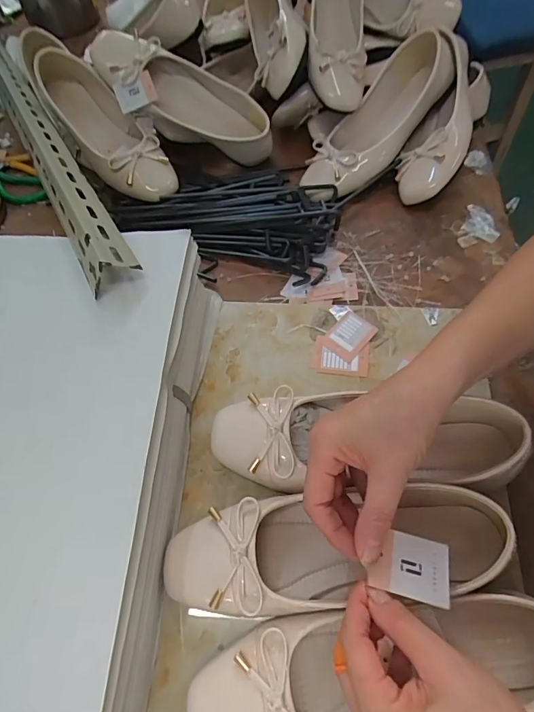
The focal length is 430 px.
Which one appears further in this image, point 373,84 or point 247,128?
point 247,128

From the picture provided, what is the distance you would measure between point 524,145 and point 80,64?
55.08 inches

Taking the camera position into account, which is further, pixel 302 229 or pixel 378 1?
pixel 378 1

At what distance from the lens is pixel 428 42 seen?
525mm

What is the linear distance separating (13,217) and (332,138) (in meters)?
0.438

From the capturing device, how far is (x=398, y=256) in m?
0.495

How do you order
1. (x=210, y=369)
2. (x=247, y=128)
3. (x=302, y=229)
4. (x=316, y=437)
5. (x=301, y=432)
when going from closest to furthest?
(x=316, y=437), (x=301, y=432), (x=210, y=369), (x=302, y=229), (x=247, y=128)

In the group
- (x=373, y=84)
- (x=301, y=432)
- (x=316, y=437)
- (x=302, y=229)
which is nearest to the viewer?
(x=316, y=437)

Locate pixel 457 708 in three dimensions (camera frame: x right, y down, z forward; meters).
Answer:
(0.091, 0.169, 0.209)

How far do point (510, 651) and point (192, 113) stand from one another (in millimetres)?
694

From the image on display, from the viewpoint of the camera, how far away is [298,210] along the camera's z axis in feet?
1.616

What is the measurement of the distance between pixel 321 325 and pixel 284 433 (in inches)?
5.77

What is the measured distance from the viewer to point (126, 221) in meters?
0.542

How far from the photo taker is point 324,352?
1.422 feet

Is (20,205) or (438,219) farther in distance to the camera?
(20,205)

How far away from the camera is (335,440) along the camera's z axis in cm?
27.7

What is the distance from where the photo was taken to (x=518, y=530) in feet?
1.130

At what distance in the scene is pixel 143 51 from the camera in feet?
1.785

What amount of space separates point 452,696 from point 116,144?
65.9 centimetres

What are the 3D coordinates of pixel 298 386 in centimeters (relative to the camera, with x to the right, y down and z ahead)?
(3.0, 2.9, 41.7)

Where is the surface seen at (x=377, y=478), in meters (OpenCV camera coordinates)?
(0.068, 0.076, 0.269)

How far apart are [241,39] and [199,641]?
2.318 ft

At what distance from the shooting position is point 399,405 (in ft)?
0.898
